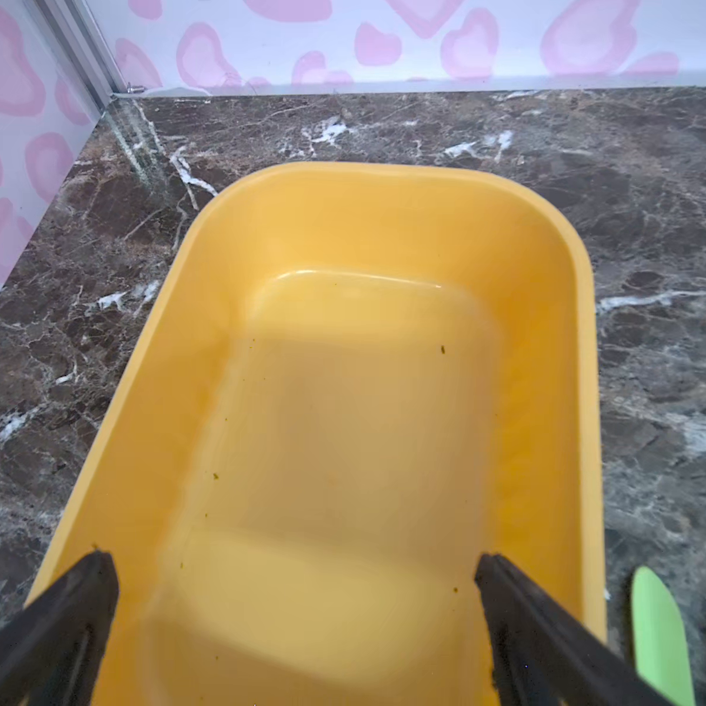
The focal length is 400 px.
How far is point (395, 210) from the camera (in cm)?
19.3
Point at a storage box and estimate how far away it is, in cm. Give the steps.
Position in the image: (582, 366)
Opposite edges: (98, 434), (599, 434)
Apparent size = 599 − 98 = 501 px
Actual size ≈ 16.7 cm
Distance = focal length × actual size / apparent size = 400 × 16.7 / 501 = 13.3 cm
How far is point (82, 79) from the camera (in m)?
0.36
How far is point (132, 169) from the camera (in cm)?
31.0
